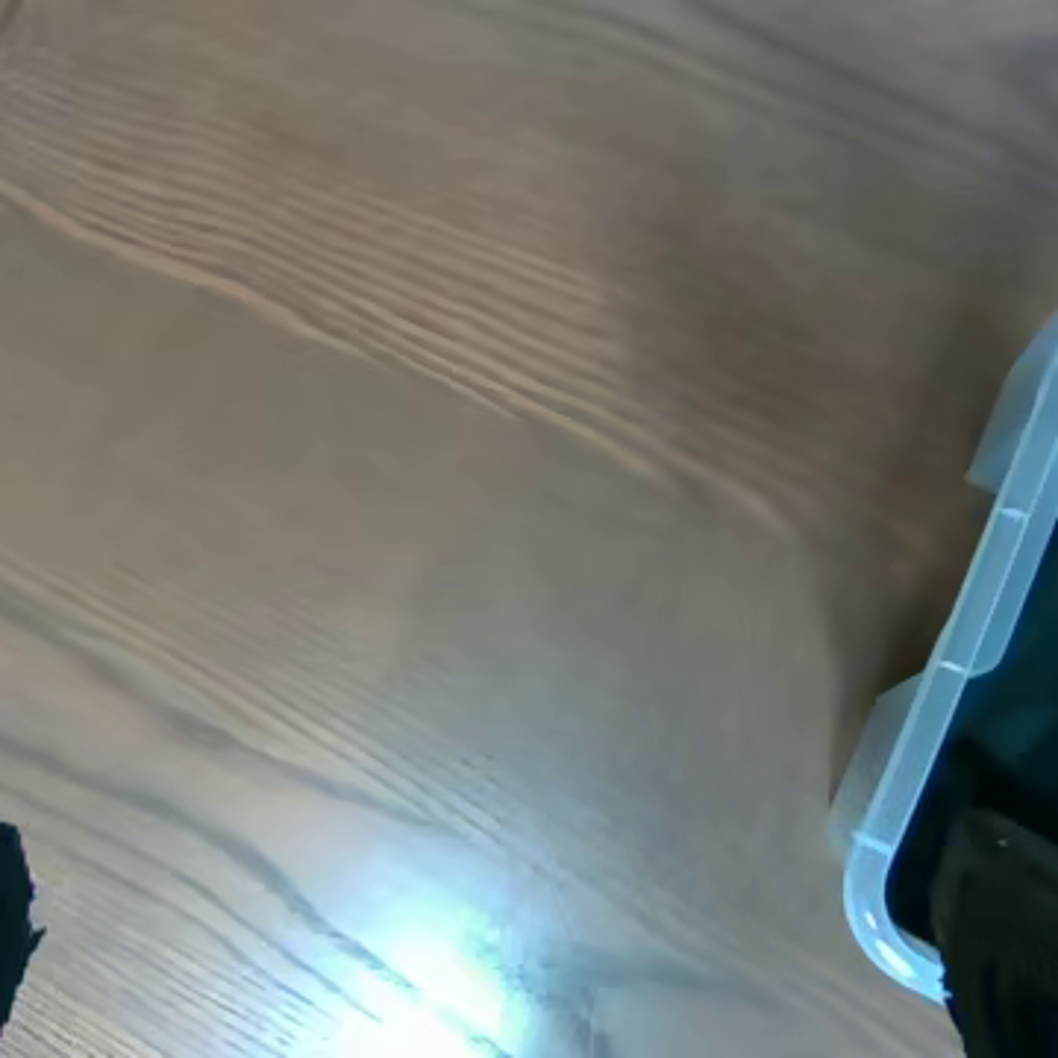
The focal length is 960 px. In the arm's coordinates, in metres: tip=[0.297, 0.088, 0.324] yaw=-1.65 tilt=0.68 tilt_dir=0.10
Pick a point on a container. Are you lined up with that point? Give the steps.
Container: pixel (997, 574)
Going straight down, the gripper lands at: (560, 764)
Gap right in the picture ≈ 0.139 m
Gap up in the picture ≈ 0.062 m
Picture right, in the arm's axes = (cos(yaw), sin(yaw)) = (cos(-1.65), sin(-1.65)) = (-0.079, -0.997)
Picture up, in the arm's axes = (-sin(yaw), cos(yaw)) = (0.997, -0.079)
Move = gap right · picture right + gap up · picture up = 0.139 · (-0.079, -0.997) + 0.062 · (0.997, -0.079) = (0.051, -0.143) m
New position = tip + move = (0.297, 0.088) + (0.051, -0.143) = (0.348, -0.055) m
Distance to move = √(0.051² + (-0.143)²) = 0.152 m
Lined up (within 0.02 m)? 0.152 ≥ 0.02, so no
